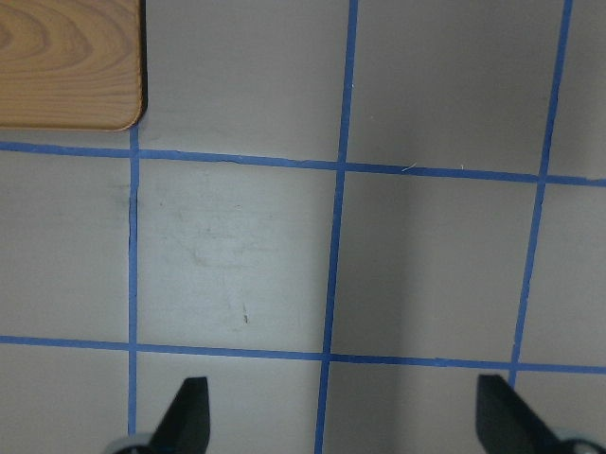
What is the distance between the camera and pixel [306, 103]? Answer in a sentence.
Seen from the camera, pixel [306, 103] lies at a depth of 19.9 inches.
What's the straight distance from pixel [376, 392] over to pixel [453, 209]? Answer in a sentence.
Taking depth into account, pixel [376, 392] and pixel [453, 209] are 9.9 inches apart.
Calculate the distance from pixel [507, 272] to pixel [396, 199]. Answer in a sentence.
Taking depth into account, pixel [507, 272] and pixel [396, 199] are 6.6 inches apart.
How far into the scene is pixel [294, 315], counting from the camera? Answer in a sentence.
The camera is separated from pixel [294, 315] by 21.4 inches.
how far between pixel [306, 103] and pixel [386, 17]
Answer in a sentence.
Between pixel [306, 103] and pixel [386, 17], the distance is 5.1 inches.
